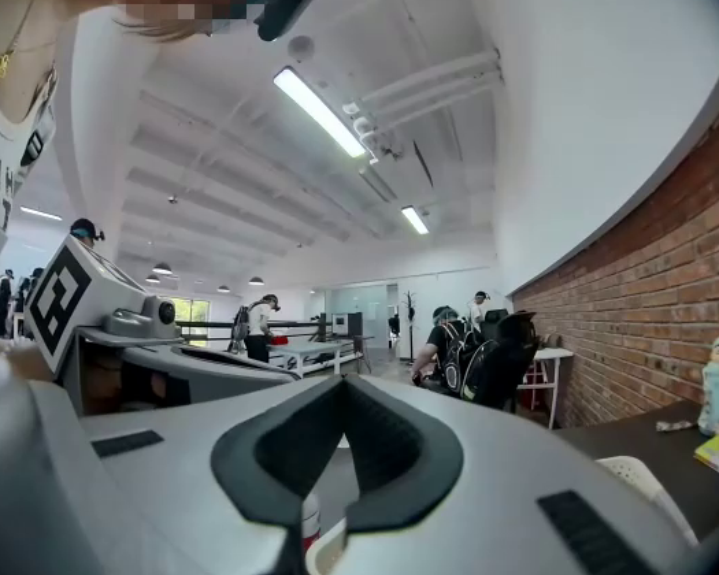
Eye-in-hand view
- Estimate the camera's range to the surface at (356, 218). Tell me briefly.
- The surface at (356, 218) sits about 447cm away.
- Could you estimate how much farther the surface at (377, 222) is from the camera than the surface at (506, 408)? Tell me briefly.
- Depth difference is 394cm.
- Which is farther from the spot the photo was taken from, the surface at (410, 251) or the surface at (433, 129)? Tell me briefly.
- Probably the surface at (410, 251).
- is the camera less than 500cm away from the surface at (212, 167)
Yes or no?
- Yes
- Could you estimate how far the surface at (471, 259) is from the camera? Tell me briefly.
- The camera is 448cm from the surface at (471, 259).
